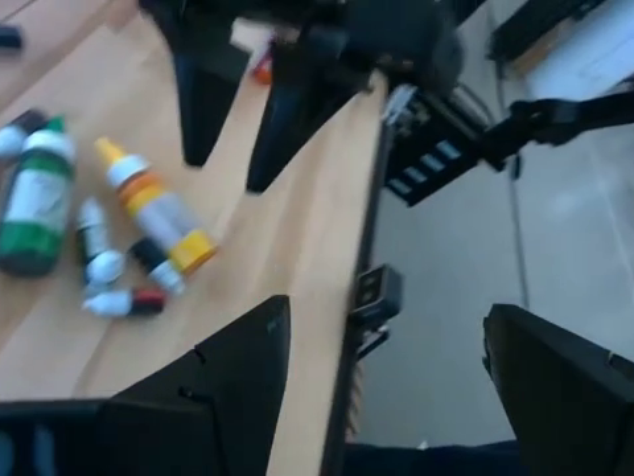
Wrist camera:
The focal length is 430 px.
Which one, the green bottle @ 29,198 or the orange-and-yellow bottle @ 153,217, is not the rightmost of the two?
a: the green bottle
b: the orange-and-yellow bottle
a
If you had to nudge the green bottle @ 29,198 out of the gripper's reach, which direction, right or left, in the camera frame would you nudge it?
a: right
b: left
b
